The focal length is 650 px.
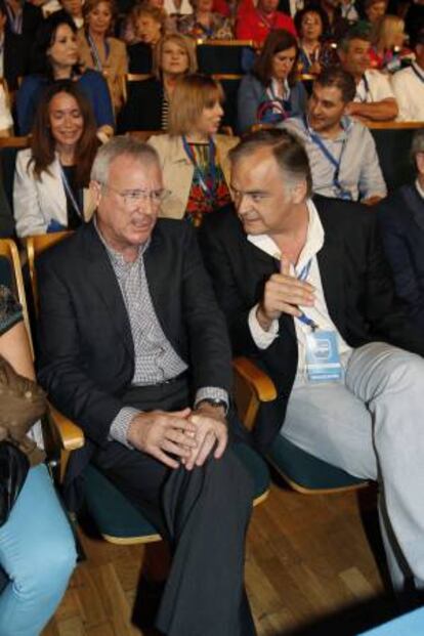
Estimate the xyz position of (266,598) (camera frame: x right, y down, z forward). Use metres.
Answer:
(0.16, 0.79, 1.84)

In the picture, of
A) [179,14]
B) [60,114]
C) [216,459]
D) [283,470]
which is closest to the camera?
[216,459]

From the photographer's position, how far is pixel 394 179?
3.38m

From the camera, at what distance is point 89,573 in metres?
1.92

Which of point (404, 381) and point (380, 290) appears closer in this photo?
point (404, 381)

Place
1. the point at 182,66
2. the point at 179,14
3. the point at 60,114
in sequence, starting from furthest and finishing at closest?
the point at 179,14 > the point at 182,66 > the point at 60,114

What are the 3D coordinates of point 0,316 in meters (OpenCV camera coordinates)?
(-0.50, 0.00, 1.55)

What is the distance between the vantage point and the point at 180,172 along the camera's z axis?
310 centimetres

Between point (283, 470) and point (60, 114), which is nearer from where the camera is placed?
point (283, 470)

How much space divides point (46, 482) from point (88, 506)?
141mm

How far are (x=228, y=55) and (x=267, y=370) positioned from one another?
12.9ft

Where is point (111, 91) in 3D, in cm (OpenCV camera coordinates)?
(-69, -155, 444)

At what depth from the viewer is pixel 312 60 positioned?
5621mm

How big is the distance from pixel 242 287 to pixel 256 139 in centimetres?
45

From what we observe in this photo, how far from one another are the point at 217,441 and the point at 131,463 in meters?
0.25

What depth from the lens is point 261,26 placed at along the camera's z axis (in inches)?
231

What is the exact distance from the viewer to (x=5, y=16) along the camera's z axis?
525 centimetres

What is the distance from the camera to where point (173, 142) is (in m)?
3.15

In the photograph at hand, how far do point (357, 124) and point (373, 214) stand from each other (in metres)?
1.30

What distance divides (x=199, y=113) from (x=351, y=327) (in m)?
1.55

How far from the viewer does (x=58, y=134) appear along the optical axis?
2885 millimetres

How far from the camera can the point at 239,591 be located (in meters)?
1.47

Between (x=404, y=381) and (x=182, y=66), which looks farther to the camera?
(x=182, y=66)
